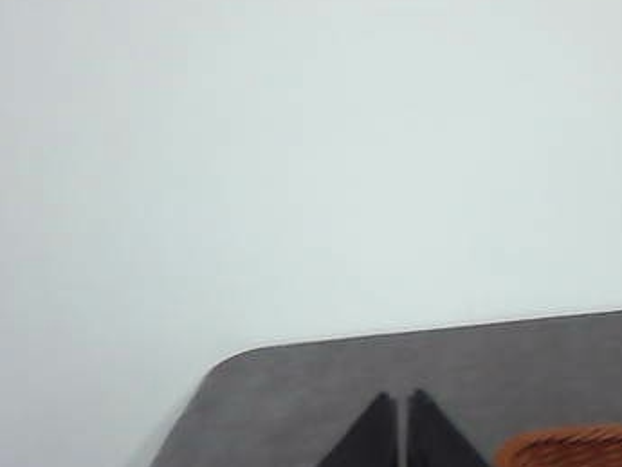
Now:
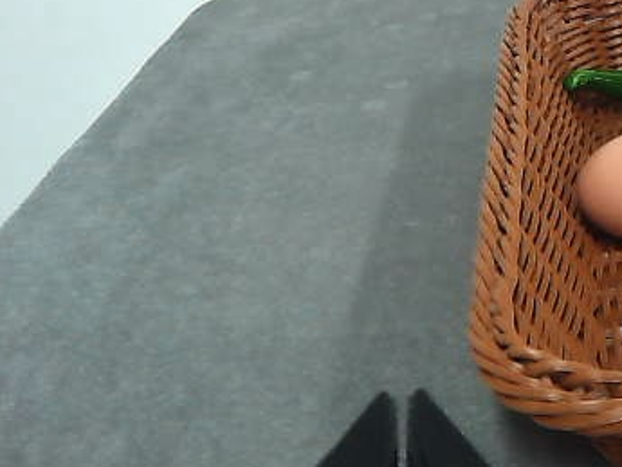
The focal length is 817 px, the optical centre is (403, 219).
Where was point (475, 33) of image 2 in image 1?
hidden
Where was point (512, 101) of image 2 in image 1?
out of view
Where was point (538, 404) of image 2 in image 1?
out of view
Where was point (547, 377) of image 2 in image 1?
out of view
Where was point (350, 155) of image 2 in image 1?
out of view
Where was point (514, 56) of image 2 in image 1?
out of view
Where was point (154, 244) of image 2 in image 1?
out of view
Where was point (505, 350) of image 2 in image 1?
out of view
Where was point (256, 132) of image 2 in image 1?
out of view
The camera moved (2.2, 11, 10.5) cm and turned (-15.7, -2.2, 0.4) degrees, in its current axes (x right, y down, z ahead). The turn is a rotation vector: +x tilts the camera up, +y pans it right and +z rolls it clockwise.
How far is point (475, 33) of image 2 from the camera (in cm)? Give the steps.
Match in image 1: hidden, so can't triangulate
Depth ≈ 55.6 cm
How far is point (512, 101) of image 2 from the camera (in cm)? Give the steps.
Match in image 1: out of view, so can't triangulate
Depth ≈ 32.3 cm
